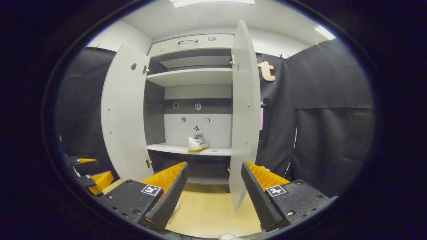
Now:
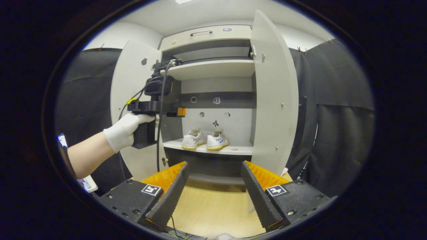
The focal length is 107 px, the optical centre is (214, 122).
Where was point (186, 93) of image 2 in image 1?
[169, 99]
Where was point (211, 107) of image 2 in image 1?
[192, 113]
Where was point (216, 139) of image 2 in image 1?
[197, 141]
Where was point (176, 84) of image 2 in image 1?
[160, 89]
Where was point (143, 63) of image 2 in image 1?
[133, 68]
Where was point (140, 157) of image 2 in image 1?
[128, 158]
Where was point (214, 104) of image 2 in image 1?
[195, 110]
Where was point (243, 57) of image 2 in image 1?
[224, 65]
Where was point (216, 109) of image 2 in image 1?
[197, 114]
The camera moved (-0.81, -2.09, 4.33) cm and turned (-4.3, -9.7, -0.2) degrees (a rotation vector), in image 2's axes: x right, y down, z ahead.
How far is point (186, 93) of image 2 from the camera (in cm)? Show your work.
Match in image 1: (169, 99)
Lens distortion: too large to triangulate
Depth ≈ 70.8 cm
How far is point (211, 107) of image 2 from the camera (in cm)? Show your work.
Match in image 1: (192, 113)
Lens distortion: small
With the camera's turn undone = (192, 113) rotated by (4.3, 9.7, 0.2) degrees = (210, 105)
Parallax in y = 105 − 107 = -2 px, too small to triangulate
Depth ≈ 69.2 cm
